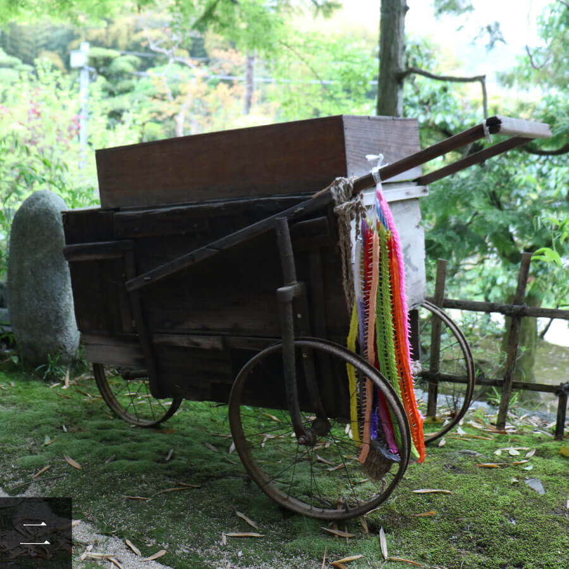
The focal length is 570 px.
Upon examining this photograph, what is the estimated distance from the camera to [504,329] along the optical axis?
6668mm

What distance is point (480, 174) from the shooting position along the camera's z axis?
564 cm

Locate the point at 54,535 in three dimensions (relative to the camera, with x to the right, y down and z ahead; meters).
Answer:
(-1.07, 1.17, 2.66)

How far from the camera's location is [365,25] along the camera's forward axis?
18.5 meters

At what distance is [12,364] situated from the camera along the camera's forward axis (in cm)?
498

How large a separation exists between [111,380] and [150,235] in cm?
226

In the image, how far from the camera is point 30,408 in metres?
4.20

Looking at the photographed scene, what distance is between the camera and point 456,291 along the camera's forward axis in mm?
7199

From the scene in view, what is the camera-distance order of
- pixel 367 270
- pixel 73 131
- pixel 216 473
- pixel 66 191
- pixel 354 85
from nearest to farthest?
1. pixel 367 270
2. pixel 216 473
3. pixel 66 191
4. pixel 354 85
5. pixel 73 131

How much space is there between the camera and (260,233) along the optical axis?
2650mm

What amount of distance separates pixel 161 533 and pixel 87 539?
335mm

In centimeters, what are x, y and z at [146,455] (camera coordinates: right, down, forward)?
(-85, 105, 350)

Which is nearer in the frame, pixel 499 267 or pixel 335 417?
pixel 335 417

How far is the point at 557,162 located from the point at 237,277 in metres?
4.34

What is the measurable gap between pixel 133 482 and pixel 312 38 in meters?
7.81

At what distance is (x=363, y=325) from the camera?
263cm

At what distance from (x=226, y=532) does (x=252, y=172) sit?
1.73 metres

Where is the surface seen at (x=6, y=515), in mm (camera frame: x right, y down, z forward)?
(-1366, 1136, 2807)

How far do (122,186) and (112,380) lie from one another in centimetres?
229

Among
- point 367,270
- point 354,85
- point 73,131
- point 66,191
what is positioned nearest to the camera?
point 367,270

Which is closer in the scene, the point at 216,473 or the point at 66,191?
the point at 216,473

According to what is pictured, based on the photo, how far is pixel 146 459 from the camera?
3.44 meters

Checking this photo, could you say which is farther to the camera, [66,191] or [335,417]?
[66,191]
